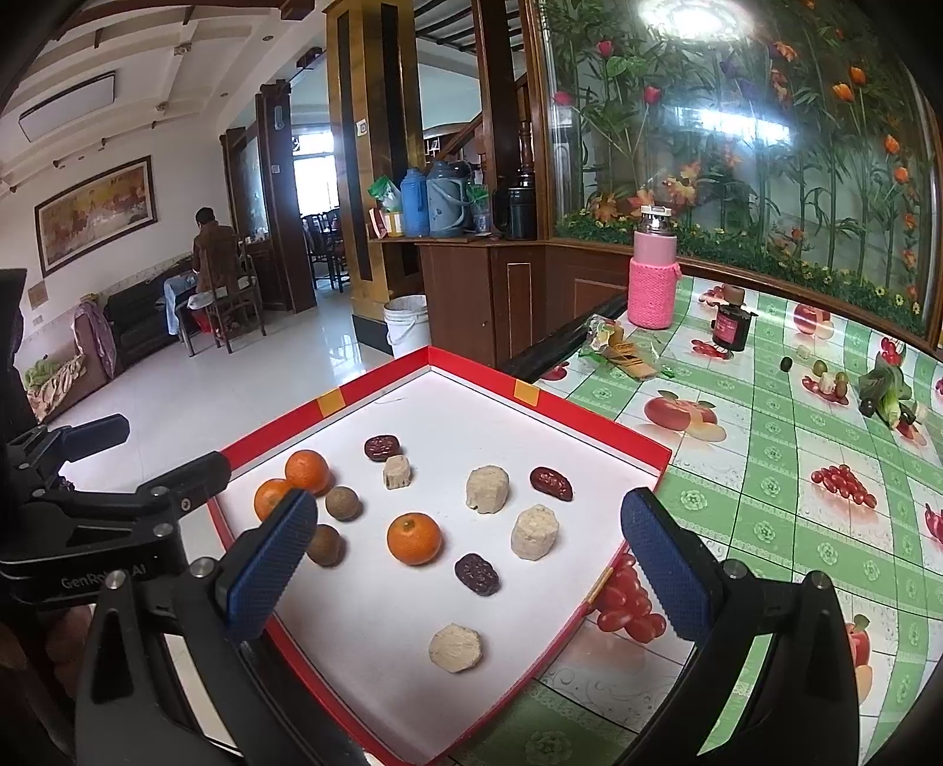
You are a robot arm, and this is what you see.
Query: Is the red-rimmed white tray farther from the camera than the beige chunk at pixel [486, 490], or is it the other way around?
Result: beige chunk
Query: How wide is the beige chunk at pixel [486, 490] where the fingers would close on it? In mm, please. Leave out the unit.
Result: 26
